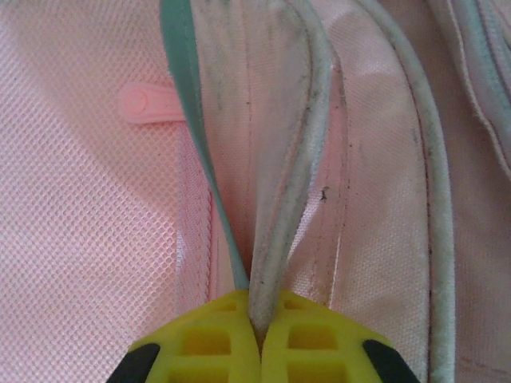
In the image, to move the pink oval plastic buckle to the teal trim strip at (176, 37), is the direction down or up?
up
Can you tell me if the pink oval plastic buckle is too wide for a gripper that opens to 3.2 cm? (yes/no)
No.
